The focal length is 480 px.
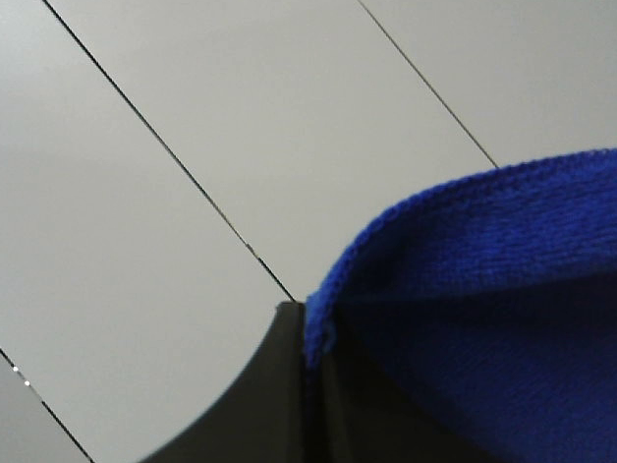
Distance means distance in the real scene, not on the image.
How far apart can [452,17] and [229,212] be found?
0.481 metres

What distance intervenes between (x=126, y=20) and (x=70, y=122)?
18.5cm

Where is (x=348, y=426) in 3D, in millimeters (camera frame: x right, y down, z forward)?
(6, 27, 69)

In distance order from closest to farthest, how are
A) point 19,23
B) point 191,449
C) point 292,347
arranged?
point 191,449
point 292,347
point 19,23

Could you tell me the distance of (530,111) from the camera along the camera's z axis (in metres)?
0.794

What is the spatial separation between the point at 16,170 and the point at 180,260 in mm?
291

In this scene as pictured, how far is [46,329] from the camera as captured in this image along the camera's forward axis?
768 mm

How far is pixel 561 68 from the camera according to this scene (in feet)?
2.597

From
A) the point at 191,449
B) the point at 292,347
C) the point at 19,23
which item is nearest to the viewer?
the point at 191,449

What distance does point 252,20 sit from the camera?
76.7 cm

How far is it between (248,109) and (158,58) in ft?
0.532

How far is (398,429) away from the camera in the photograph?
0.226 feet

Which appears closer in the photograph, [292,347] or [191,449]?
[191,449]

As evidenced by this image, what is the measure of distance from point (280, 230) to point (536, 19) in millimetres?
541

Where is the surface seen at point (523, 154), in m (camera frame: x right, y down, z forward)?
(0.351, -0.126, 0.797)

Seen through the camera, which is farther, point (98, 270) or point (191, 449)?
point (98, 270)

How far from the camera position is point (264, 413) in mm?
74

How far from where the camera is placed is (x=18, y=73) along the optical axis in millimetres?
756

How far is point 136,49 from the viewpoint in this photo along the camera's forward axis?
76.1 cm

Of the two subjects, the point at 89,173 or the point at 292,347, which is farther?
the point at 89,173

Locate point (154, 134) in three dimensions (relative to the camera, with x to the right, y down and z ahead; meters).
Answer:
(-0.246, -0.156, 0.769)

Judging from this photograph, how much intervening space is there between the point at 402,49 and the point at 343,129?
0.161 m

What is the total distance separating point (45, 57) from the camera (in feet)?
2.481
